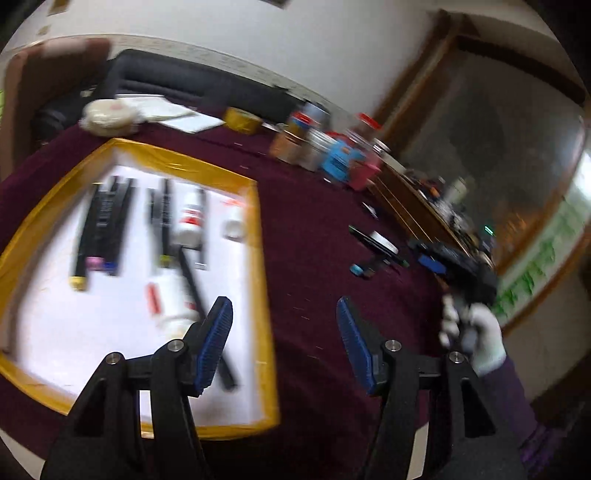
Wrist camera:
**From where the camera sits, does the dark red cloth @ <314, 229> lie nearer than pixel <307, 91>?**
Yes

